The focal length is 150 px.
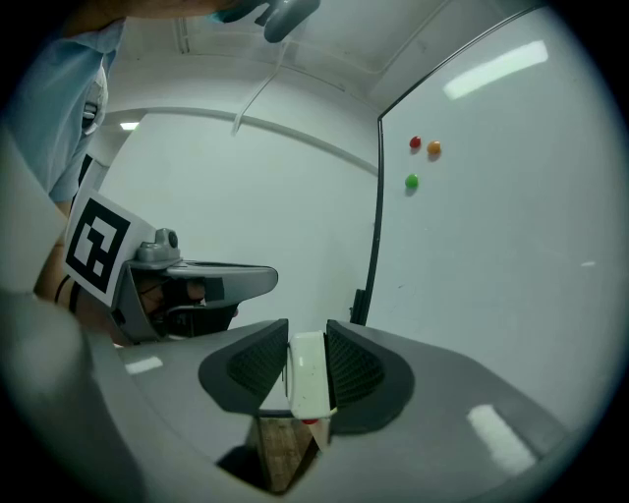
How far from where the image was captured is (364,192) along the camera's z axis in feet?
3.476

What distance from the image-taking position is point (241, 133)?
0.821 metres

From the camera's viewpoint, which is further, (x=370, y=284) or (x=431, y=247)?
(x=370, y=284)

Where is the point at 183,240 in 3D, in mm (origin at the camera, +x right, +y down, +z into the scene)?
(-730, -57, 670)

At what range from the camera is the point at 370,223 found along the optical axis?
104.2 cm

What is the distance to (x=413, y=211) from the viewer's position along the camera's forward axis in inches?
9.23

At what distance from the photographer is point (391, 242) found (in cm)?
27.1

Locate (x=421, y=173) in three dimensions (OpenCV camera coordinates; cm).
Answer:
(20.0, -14.5, 22.6)

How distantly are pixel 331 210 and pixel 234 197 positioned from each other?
1.993 ft

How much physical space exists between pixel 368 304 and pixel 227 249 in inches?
29.61

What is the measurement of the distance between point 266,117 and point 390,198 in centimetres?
113.7

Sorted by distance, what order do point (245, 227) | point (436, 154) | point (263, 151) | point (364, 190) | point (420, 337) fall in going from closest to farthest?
point (420, 337), point (436, 154), point (245, 227), point (263, 151), point (364, 190)

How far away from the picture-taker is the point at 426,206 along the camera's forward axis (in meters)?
0.211

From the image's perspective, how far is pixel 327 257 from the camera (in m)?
0.915

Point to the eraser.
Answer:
(307, 378)

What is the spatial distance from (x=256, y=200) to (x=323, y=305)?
2.444 ft

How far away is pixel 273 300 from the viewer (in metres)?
0.791
